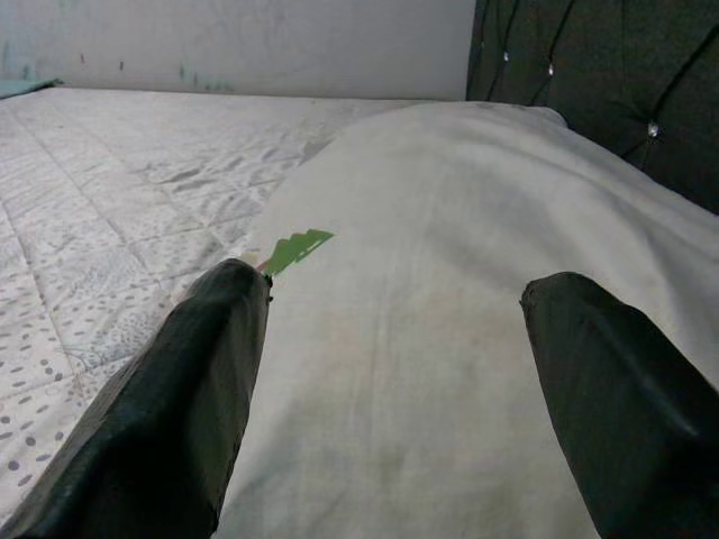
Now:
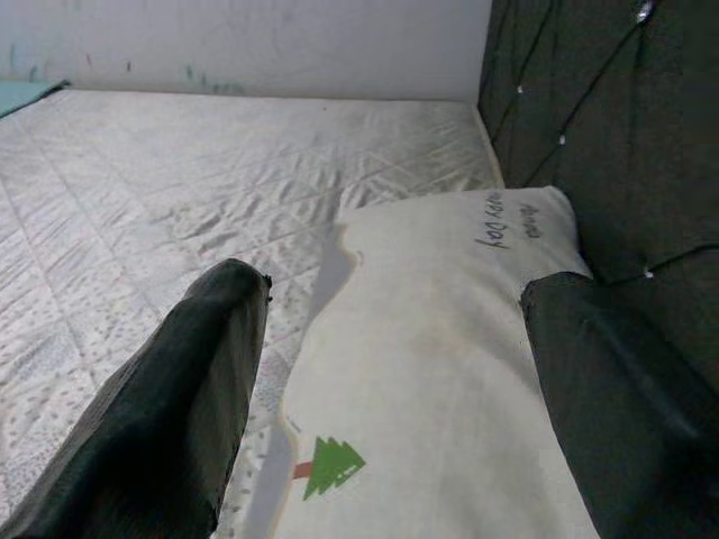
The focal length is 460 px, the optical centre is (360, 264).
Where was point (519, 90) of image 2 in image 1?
[505, 57]
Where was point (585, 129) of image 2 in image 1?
[574, 36]
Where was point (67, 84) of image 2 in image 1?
[60, 83]
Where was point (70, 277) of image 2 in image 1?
[30, 206]
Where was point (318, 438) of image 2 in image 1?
[280, 241]
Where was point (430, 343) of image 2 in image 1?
[414, 157]
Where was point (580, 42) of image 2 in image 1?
out of view
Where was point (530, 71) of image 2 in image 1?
[516, 29]
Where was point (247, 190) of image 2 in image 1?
[230, 152]
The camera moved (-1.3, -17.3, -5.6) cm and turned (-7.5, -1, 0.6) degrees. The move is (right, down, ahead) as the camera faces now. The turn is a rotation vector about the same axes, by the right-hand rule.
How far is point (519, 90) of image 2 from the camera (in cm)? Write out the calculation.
Same point in image 1: (505, 57)
Lens distortion: small
Without the rotation = (505, 57) rotated by (7.5, 1, -0.6) degrees = (522, -24)
Parallax in y = -24 - 90 = -114 px
Pixels from centre = -24 - 264 = -288 px
Depth = (focal length * move down - pixels from centre * move ahead) / parallax = (460 * (-17.3) - (-288) * (-5.6)) / (-114) = (-7958 - 1612.8) / (-114) = -9570.8 / (-114) = 84.0 cm
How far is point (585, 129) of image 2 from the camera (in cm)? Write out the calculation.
Same point in image 1: (574, 36)
Lens distortion: small
Without the rotation = (574, 36) rotated by (7.5, 1, -0.6) degrees = (599, -50)
Parallax in y = -50 - 129 = -179 px
Pixels from centre = -50 - 264 = -314 px
Depth = (focal length * move down - pixels from centre * move ahead) / parallax = (460 * (-17.3) - (-314) * (-5.6)) / (-179) = (-7958 - 1758.4) / (-179) = -9716.4 / (-179) = 54.3 cm
